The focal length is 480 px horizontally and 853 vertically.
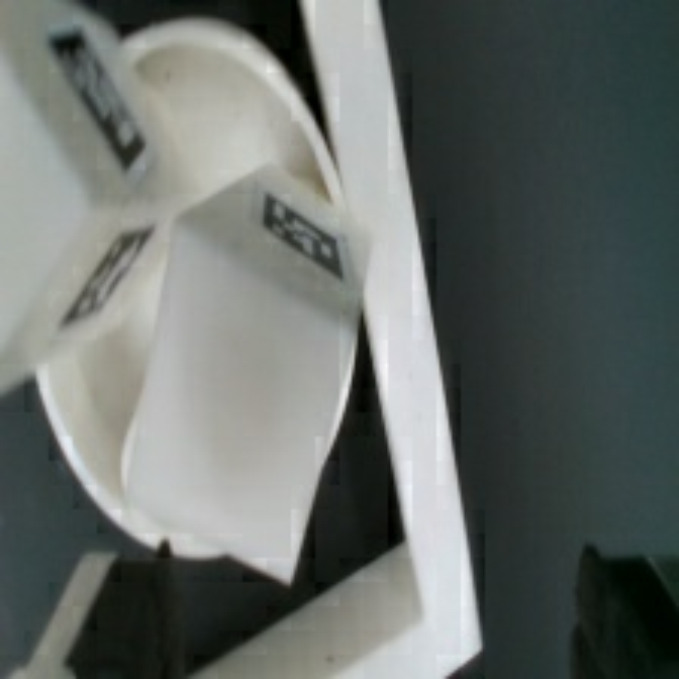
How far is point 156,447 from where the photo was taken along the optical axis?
9.1 centimetres

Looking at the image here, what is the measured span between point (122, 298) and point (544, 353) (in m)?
0.16

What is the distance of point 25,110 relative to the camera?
0.08 metres

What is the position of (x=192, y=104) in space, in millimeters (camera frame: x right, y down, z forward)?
(-52, -44, 164)

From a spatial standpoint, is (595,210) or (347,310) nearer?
(347,310)

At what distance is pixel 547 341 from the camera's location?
20.4 cm

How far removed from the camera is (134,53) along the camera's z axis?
13.6 cm

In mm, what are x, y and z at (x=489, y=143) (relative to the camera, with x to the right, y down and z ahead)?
(56, -41, 184)

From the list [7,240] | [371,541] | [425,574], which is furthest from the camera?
[371,541]

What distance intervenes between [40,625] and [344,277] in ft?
0.56

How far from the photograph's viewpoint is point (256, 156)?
16.7 cm

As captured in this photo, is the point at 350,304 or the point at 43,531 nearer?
the point at 350,304

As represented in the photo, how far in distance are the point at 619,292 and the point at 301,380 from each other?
0.554 ft

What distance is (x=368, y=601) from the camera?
20.1 centimetres

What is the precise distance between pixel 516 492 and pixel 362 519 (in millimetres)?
71

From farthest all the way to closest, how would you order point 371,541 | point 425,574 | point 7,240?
point 371,541
point 425,574
point 7,240

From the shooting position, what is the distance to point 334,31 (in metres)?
0.14

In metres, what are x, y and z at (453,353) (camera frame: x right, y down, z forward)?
(0.045, 0.004, 0.199)

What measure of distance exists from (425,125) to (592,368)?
0.10 meters

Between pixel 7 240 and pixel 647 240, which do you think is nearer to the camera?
pixel 7 240

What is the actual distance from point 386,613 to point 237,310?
13.0 centimetres

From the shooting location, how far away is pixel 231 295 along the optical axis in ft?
0.29

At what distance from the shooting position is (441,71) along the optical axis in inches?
6.95
